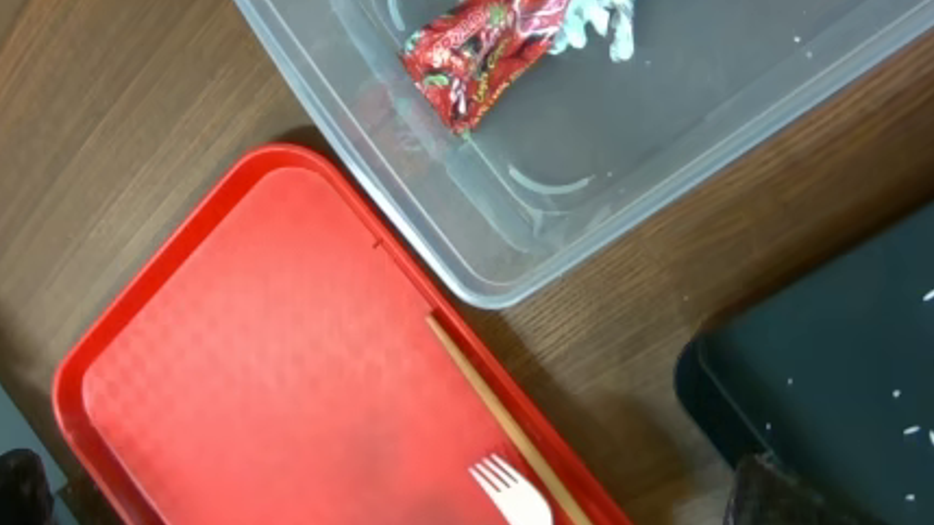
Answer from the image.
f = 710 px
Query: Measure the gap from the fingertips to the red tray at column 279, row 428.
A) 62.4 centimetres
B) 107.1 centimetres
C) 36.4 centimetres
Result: C
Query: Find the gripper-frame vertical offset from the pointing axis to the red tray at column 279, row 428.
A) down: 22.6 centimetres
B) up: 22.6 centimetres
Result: A
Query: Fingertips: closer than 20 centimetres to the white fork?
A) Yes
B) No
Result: B
